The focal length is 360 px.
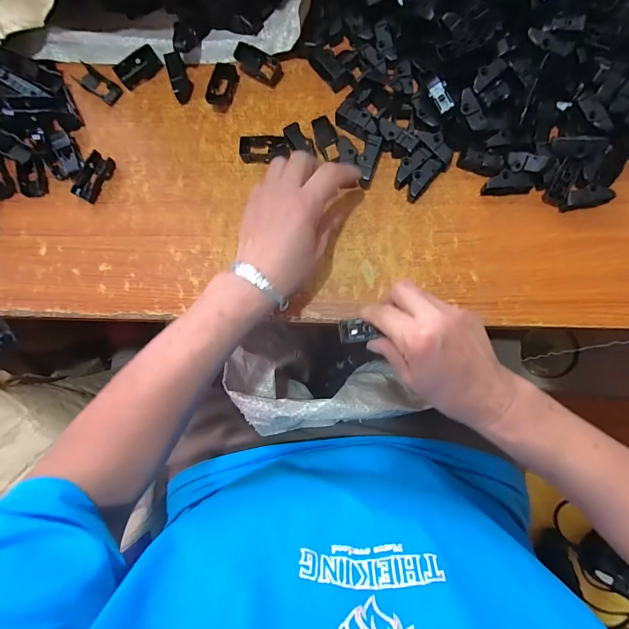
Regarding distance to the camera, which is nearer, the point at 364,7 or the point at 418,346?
the point at 418,346

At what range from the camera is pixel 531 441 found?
0.264 m

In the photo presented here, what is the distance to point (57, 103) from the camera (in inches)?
15.89

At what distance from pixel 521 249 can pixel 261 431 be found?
34.1 cm

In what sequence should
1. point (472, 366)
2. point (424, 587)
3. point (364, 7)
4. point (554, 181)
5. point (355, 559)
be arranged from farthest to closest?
1. point (364, 7)
2. point (554, 181)
3. point (472, 366)
4. point (355, 559)
5. point (424, 587)

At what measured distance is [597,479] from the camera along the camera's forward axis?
0.252 metres

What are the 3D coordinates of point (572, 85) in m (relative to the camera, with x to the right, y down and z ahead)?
(0.247, -0.220, 0.348)

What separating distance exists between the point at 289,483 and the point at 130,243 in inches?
11.67

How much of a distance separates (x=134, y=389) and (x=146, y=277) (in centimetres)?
15.9

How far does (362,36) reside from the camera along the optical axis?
39.5 cm

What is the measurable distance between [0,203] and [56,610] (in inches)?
16.52

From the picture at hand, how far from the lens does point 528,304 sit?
35.9 centimetres

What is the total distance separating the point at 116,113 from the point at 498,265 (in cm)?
45.6

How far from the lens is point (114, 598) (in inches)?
7.58

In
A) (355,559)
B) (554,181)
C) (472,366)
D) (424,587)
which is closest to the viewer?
(424,587)

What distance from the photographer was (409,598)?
8.49 inches

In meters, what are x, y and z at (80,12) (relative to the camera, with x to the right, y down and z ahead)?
(-0.280, -0.362, 0.433)

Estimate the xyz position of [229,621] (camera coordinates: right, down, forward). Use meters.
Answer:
(-0.045, 0.162, 0.192)

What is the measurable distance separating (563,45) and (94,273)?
518 millimetres

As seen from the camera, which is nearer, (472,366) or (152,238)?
(472,366)

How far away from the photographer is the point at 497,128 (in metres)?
0.368

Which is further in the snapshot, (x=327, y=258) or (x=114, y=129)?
(x=114, y=129)

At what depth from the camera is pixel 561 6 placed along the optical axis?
342 millimetres
